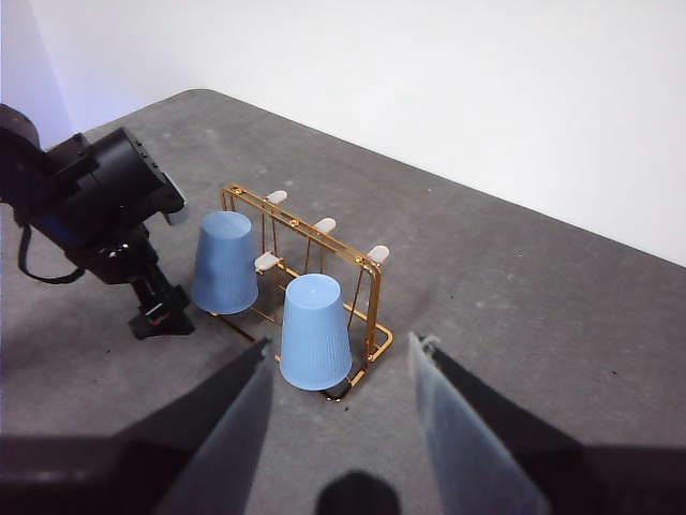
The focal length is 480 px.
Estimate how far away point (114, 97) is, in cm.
130.0
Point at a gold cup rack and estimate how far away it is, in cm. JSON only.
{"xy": [368, 268], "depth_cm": 48.5}
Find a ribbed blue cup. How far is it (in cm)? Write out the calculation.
Pixel: (315, 346)
Opposite edges: (315, 274), (315, 390)
Apparent size = 390 - 274 = 116 px
Real size ≈ 12.3 cm
Distance = focal length × real size / apparent size = 480 × 12.3 / 116 = 50.9 cm
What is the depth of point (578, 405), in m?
0.576
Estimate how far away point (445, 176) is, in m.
0.914
